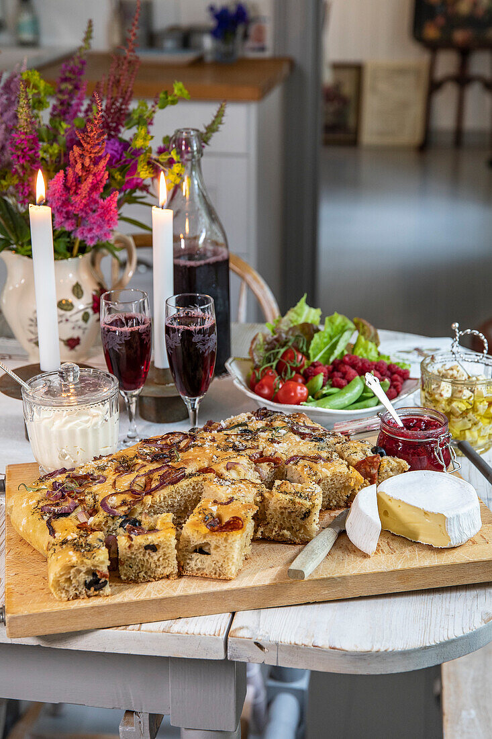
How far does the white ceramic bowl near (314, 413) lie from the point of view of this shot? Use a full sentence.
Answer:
From the viewpoint of this photo, the white ceramic bowl near (314, 413) is 1.39 meters away.
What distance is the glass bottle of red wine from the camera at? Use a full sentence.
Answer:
The depth of the glass bottle of red wine is 1.52 meters.
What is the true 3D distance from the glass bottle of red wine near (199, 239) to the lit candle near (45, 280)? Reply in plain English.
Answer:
Straight-line distance, the glass bottle of red wine near (199, 239) to the lit candle near (45, 280): 0.24 meters.
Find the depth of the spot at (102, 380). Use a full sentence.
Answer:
From where the picture was taken, the spot at (102, 380) is about 1.31 meters away.
